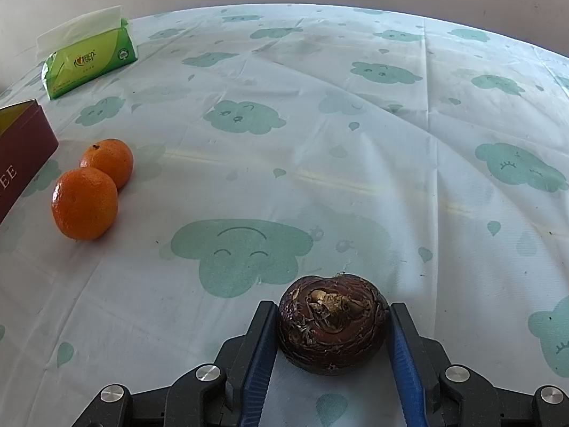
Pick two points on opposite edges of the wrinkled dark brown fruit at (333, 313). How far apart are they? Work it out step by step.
Actual size: about 3.4 cm
Edges: (333, 277), (333, 374)
Apparent size = 374 - 277 = 97 px
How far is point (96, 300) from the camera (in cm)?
12.8
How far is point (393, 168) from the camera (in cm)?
18.5
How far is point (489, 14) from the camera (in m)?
0.544
